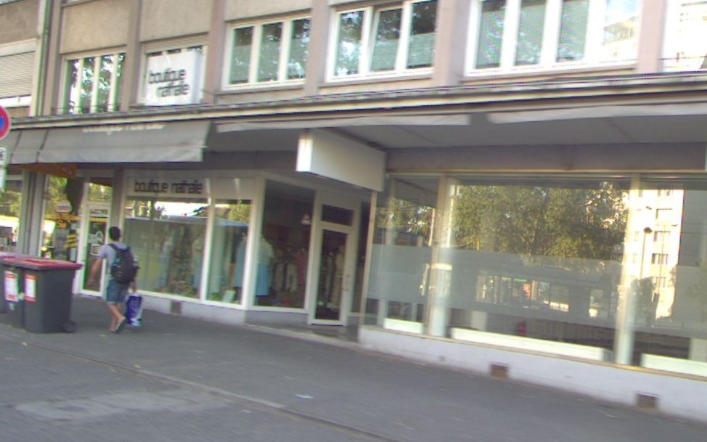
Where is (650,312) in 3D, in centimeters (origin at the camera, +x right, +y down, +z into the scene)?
(400, 116, 909)

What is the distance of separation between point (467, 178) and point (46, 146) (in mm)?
10129

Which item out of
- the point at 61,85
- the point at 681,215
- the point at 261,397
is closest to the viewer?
the point at 261,397

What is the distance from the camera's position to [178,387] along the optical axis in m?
8.53

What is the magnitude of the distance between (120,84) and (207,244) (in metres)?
5.72

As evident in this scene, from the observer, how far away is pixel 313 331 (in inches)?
544

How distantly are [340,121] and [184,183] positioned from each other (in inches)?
266

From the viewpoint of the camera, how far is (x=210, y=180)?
15647mm

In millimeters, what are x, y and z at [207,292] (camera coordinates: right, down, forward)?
(-2897, 1421, 15330)

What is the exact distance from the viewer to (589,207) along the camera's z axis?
525 inches

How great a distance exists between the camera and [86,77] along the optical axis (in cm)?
2016

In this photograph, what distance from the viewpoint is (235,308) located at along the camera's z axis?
1465 centimetres

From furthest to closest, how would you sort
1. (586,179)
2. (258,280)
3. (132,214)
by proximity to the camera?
(132,214)
(258,280)
(586,179)

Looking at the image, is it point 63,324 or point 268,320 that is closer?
point 63,324

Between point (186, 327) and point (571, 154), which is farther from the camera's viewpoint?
point (186, 327)

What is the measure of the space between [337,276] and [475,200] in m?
5.76

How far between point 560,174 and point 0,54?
17.5 m

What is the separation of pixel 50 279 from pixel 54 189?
356 inches

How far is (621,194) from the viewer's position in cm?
1143

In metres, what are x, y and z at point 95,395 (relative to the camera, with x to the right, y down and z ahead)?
(-2.57, 1.73, 7.76)

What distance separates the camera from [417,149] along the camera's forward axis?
39.6 feet

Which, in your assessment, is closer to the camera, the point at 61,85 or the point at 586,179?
the point at 586,179

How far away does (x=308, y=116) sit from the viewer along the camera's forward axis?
10700 millimetres
